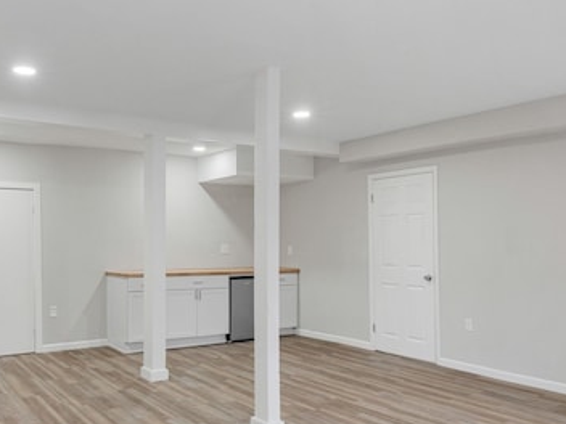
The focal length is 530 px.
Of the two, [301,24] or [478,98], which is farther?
[478,98]

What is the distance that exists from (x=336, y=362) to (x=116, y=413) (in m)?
2.65

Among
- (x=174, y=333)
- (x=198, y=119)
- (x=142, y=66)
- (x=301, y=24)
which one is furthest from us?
(x=174, y=333)

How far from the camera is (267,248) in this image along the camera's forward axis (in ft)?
11.4

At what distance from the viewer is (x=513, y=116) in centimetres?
481

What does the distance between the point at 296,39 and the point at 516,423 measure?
303 cm

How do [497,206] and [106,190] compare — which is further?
[106,190]

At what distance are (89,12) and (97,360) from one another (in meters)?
3.99

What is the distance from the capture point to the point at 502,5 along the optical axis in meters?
2.82

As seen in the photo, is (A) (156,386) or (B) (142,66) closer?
(B) (142,66)

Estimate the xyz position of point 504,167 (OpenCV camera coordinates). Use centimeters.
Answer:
(202, -39, 520)

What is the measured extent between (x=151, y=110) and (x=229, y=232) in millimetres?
3155

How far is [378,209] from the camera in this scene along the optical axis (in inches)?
249

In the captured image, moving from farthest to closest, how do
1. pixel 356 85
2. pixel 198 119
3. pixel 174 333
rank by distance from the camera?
pixel 174 333
pixel 198 119
pixel 356 85

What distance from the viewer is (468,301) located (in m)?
5.41

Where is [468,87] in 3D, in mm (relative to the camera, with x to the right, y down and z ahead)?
(1384, -932, 4263)

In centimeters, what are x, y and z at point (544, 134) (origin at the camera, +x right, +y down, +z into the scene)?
(222, -65, 488)

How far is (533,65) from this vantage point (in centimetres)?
377

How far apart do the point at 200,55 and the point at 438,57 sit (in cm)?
150

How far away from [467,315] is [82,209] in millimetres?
4431

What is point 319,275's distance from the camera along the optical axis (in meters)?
7.07

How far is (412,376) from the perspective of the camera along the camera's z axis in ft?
16.9

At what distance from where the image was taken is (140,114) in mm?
4743
